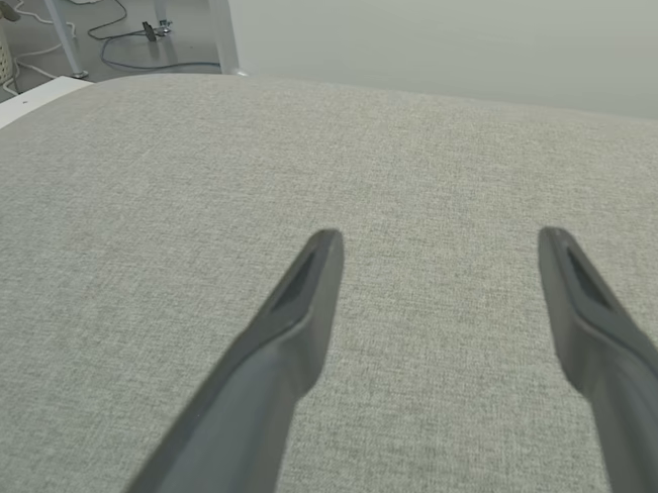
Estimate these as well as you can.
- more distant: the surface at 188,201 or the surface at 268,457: The surface at 188,201.
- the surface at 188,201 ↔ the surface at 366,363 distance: 0.143 m.
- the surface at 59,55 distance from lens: 1.380 m.
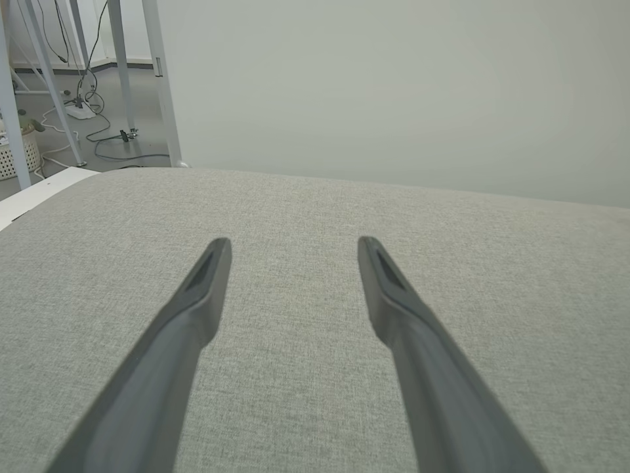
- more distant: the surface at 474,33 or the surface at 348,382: The surface at 474,33.
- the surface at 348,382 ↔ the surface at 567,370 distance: 0.140 m.
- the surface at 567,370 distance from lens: 0.213 m.
